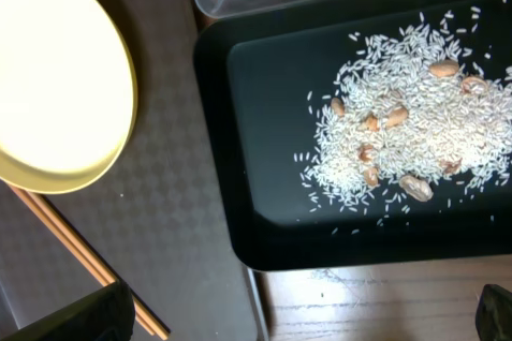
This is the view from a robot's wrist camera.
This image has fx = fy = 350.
**Question:** What lateral correction lines the TCP up with the yellow plate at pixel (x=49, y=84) in m? Just the number. Use signs: + is left.
**Answer:** 0.219

**Question:** What lateral correction lines the TCP up with the black tray at pixel (x=272, y=55) in m? Just the number. Positive means left.
**Answer:** 0.023

**Question:** For the hand to aim right at the black tray at pixel (x=272, y=55), up or down according to its camera?
**Answer:** up

